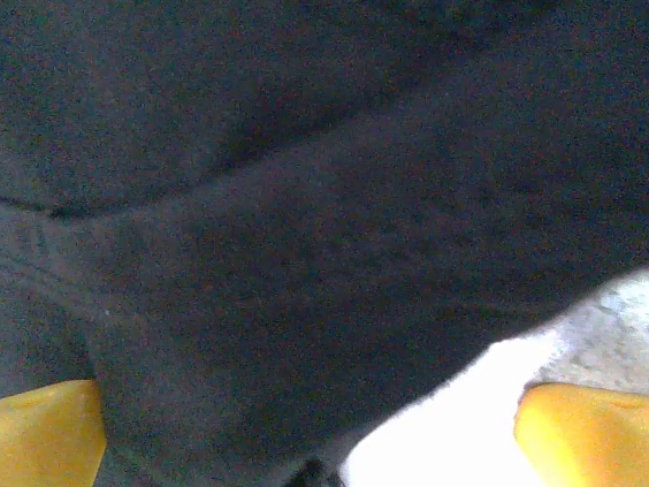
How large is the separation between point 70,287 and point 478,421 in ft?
0.262

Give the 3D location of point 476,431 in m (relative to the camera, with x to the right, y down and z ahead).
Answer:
(0.030, 0.036, 0.088)

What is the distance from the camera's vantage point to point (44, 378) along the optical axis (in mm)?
104

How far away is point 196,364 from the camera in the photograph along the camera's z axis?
0.080 m

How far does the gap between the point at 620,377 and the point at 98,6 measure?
9.9 centimetres

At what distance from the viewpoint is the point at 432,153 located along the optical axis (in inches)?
2.42

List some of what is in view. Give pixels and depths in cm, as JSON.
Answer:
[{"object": "plain black garment", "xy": [294, 185], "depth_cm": 6.4}]

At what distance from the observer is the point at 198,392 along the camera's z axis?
82 millimetres

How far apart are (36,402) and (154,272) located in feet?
0.111

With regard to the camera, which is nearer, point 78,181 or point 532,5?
point 532,5

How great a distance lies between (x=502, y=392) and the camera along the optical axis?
0.270 feet

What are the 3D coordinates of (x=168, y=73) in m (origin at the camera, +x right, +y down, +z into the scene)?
(-0.023, -0.025, 0.064)

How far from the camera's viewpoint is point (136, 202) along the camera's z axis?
0.241 ft

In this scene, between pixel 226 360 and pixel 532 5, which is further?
pixel 226 360

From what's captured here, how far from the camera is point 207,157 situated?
6.8 cm

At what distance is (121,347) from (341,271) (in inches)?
1.85

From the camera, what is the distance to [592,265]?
0.063 metres
